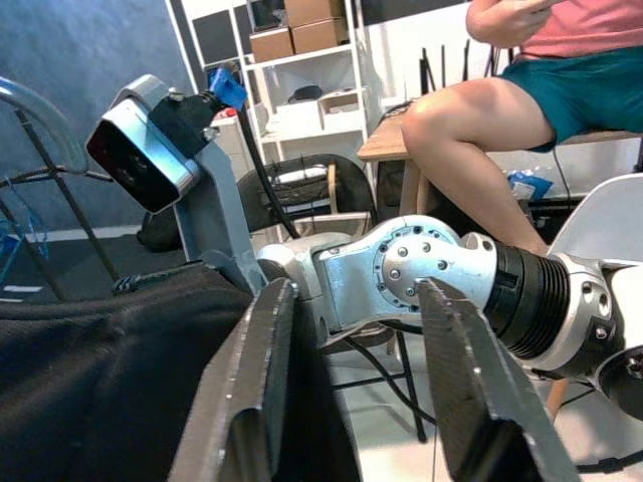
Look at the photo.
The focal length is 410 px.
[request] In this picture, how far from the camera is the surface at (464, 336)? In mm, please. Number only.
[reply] 78
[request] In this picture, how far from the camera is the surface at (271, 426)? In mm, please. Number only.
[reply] 69
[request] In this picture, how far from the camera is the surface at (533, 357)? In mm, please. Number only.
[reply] 235
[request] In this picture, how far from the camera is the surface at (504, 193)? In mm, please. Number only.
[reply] 921
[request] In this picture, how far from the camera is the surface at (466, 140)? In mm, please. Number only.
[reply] 913
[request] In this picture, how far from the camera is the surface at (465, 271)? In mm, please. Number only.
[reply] 230
